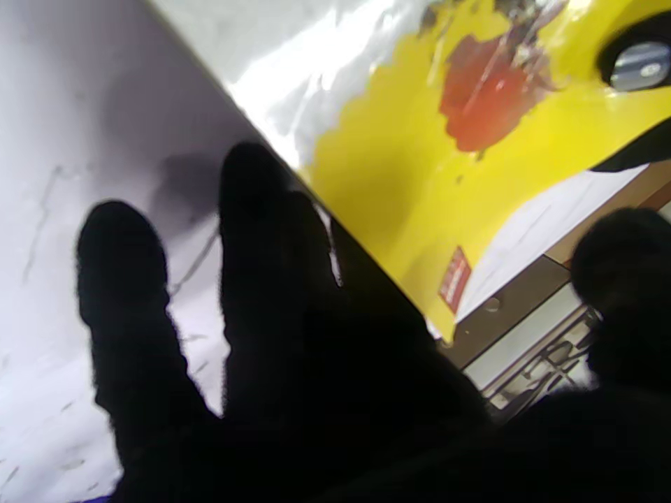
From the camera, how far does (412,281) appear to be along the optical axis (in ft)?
0.396

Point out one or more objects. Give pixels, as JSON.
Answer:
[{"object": "yellow book", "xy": [437, 175]}]

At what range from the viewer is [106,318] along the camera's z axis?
7.8 cm

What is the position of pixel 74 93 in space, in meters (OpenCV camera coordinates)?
(-0.055, -0.034, 0.078)

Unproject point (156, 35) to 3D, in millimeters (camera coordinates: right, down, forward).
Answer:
(-39, -47, 81)

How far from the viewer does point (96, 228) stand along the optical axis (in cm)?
8.2

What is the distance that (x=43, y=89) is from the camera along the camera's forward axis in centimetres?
7.4

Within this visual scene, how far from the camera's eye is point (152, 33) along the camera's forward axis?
8.0cm

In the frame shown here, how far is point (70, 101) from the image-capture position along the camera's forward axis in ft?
0.256

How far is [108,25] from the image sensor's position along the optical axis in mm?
74

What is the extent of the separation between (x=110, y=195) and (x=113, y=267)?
0.026 meters

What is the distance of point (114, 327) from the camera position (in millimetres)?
78
